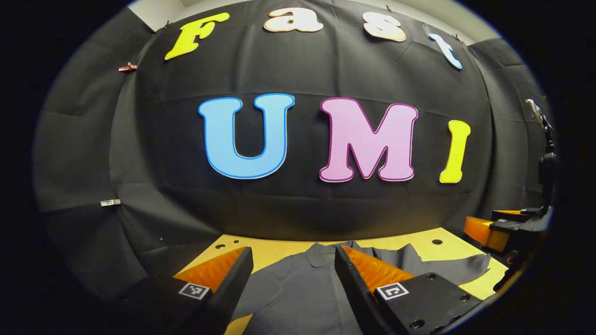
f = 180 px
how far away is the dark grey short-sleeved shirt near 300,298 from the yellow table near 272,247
298 millimetres

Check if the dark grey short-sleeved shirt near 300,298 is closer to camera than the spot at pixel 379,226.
yes

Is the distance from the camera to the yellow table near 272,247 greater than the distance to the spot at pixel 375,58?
yes

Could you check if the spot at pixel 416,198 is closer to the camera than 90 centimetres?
yes

